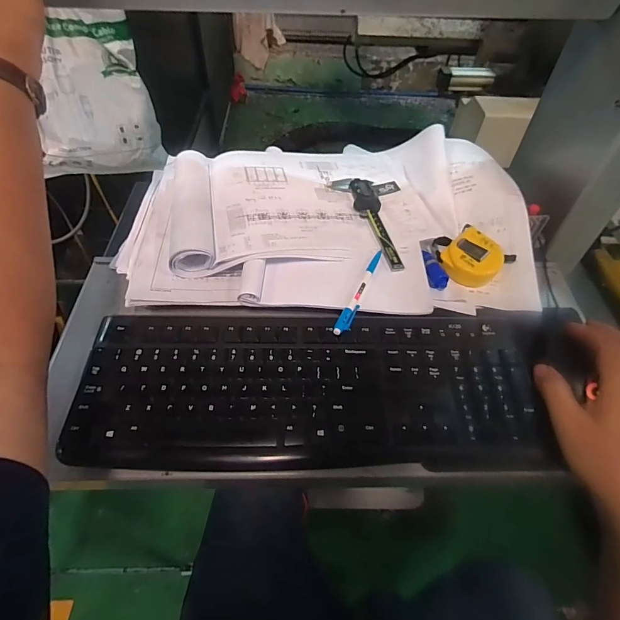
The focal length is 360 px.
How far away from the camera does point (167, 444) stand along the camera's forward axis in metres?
0.32

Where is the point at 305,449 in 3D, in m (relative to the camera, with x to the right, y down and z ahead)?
(-0.004, 0.122, 0.318)

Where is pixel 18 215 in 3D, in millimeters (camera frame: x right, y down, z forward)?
(-232, -75, 289)

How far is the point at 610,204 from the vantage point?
458mm

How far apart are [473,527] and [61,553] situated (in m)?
1.37

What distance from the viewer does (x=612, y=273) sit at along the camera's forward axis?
3.766 ft

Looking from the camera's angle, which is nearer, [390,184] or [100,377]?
[100,377]

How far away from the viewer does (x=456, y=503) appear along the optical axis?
119.6cm

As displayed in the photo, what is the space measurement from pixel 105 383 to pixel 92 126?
0.49m

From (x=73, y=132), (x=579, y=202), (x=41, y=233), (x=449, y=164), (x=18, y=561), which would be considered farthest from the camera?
(x=73, y=132)

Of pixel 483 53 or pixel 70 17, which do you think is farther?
pixel 483 53

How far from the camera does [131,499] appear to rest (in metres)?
1.27

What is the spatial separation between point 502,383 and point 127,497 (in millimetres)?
1383

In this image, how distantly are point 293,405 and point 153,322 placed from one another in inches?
6.87

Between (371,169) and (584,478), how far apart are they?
0.46 metres

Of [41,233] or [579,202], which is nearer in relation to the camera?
[41,233]

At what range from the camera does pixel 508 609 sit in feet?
2.13

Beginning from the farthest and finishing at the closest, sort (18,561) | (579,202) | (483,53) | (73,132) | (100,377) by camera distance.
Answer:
(483,53) → (73,132) → (579,202) → (100,377) → (18,561)

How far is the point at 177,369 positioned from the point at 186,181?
0.847 feet

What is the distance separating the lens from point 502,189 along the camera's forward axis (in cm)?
48.6

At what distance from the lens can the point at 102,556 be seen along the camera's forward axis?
1.22m

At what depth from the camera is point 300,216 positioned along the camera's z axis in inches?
18.09

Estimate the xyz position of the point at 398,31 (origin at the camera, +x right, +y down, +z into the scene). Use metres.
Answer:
(0.450, -1.419, 1.848)
